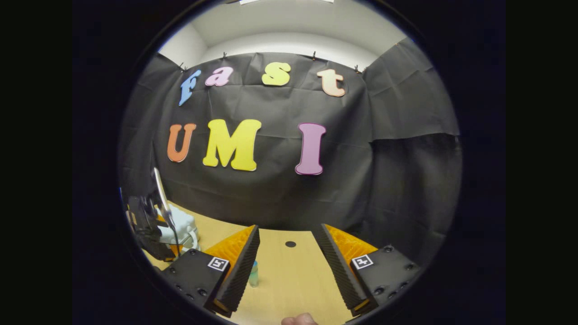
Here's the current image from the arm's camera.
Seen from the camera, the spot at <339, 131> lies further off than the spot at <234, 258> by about 707 mm.
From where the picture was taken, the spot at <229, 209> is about 732 mm away.
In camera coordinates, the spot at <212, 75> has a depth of 747 mm.
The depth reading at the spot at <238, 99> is 759 mm.
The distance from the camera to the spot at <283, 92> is 768 mm.
